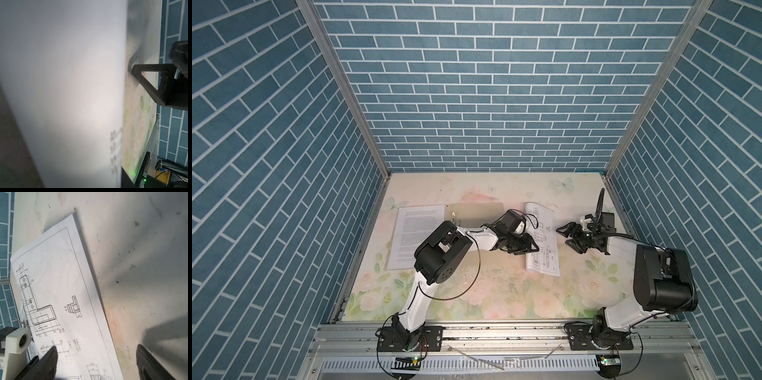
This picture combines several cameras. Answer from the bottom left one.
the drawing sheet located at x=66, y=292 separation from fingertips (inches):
3
